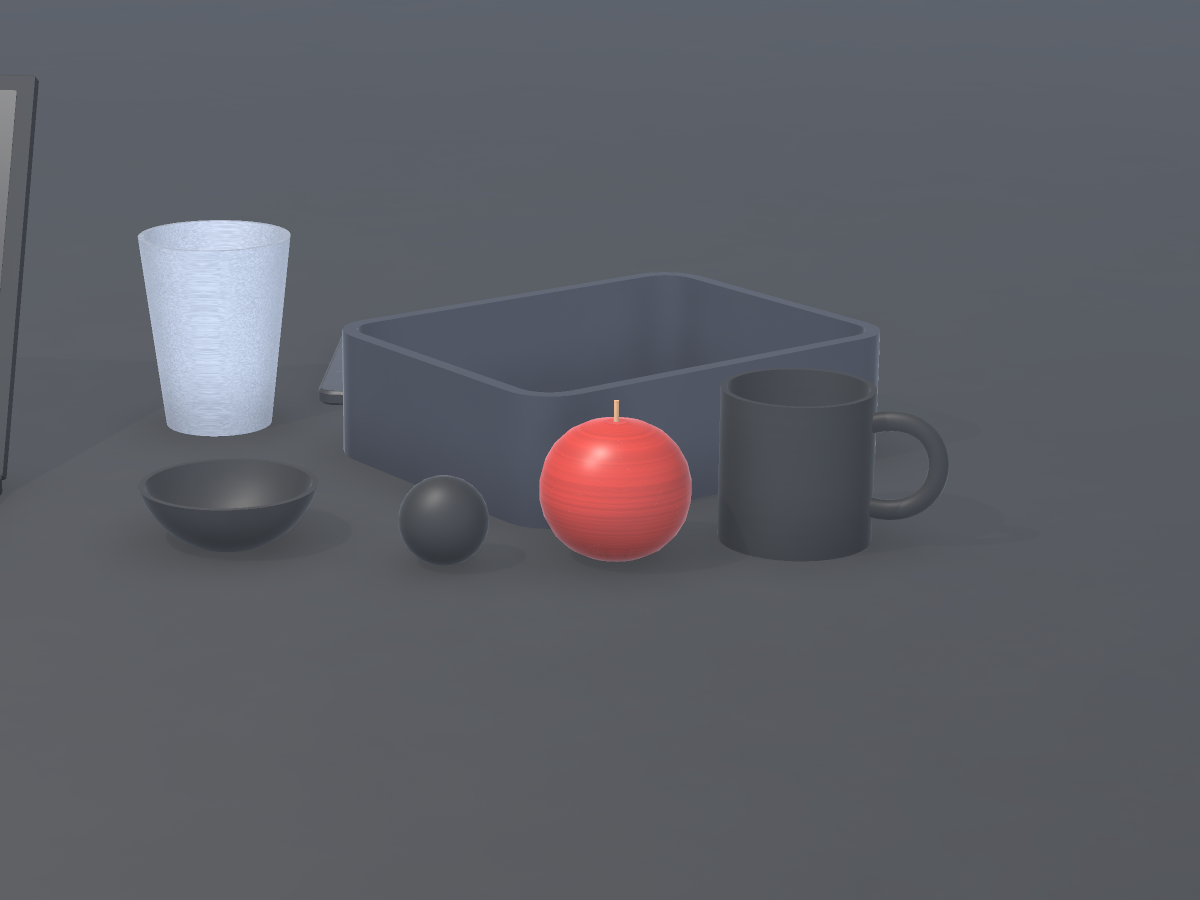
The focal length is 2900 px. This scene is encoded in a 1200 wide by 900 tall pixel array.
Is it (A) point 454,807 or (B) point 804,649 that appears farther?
(B) point 804,649

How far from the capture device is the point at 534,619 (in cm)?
129.9

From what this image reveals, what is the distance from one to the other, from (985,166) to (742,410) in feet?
3.439

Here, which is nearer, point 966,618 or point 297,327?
point 966,618

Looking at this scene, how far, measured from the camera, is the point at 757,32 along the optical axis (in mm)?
3106

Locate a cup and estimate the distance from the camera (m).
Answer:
[216,321], 1.553 m

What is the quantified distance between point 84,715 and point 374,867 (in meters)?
0.194

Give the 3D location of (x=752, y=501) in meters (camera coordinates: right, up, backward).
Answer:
(0.073, -0.025, -1.381)

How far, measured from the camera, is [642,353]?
1674 millimetres

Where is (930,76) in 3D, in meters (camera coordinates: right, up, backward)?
(0.322, 0.364, -2.825)

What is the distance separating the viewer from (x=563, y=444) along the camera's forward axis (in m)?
1.362

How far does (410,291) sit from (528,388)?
31.0 centimetres

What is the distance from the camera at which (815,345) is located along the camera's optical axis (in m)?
1.511

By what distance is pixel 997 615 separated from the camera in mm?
1310

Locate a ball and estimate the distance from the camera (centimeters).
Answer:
[443, 520], 134.5 centimeters

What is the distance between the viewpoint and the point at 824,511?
4.517 feet

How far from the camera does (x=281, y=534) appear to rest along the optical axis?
4.553 ft

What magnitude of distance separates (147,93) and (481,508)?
4.644 ft

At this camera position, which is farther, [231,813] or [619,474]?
[619,474]
